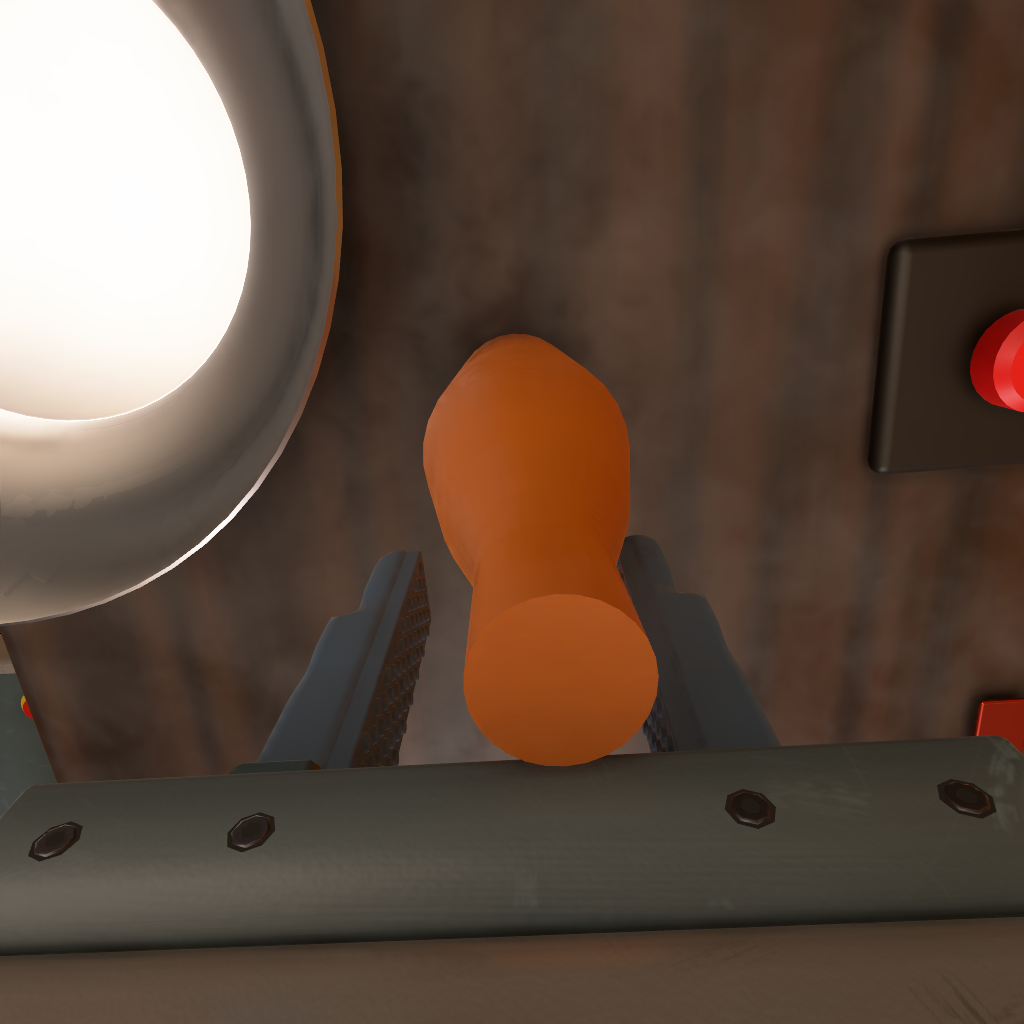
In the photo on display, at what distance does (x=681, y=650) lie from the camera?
112 millimetres

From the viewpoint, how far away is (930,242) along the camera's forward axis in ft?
0.875

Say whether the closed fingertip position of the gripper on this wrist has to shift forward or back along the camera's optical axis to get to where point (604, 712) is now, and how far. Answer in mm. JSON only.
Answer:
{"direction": "back", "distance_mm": 94}

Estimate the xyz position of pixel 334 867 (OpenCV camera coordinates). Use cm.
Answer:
(-1.7, 3.4, 6.3)

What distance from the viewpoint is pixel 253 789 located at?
0.241ft

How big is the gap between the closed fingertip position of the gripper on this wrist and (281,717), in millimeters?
71

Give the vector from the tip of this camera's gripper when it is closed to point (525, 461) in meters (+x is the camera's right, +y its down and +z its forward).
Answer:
(0.000, -0.025, -0.057)

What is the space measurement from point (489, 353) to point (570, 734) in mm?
137

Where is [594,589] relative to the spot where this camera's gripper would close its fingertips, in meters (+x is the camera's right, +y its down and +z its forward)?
(0.006, -0.009, -0.095)

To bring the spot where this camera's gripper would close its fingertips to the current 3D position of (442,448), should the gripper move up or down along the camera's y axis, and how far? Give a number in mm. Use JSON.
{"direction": "up", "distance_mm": 30}

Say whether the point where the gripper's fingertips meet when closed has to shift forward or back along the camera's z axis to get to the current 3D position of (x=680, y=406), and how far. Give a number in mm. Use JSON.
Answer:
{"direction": "forward", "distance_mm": 137}

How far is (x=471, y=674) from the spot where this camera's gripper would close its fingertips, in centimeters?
9.5

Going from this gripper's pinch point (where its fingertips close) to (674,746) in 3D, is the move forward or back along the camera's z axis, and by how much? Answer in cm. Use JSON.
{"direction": "back", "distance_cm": 6.9}

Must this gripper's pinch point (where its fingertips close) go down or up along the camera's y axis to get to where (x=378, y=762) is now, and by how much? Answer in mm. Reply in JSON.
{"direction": "down", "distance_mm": 24}

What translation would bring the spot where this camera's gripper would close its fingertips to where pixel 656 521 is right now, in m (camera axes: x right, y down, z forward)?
(0.067, -0.012, 0.155)

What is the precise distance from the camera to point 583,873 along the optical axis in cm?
6.1

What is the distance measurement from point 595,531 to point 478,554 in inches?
0.67

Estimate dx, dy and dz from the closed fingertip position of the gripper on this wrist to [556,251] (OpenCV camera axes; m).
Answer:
(0.017, -0.126, 0.116)

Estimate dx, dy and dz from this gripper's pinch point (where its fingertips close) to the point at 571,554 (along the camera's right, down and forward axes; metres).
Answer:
(0.005, -0.012, -0.087)
